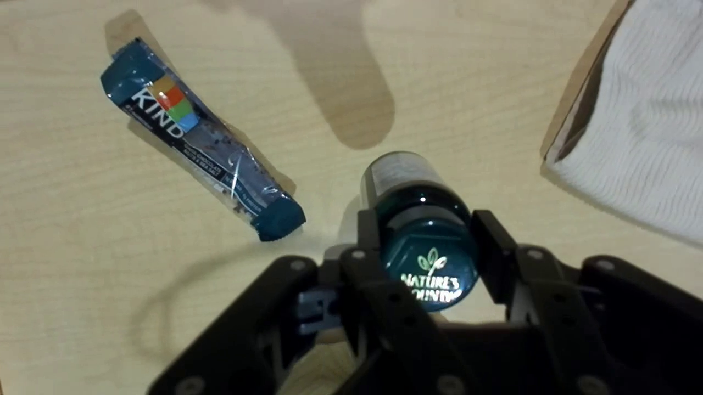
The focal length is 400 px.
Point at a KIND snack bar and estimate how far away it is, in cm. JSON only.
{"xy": [145, 88], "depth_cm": 25.0}
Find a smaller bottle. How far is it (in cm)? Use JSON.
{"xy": [423, 215], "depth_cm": 15.3}
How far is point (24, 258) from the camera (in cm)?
29.1
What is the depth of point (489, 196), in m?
0.336
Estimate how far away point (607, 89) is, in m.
0.300
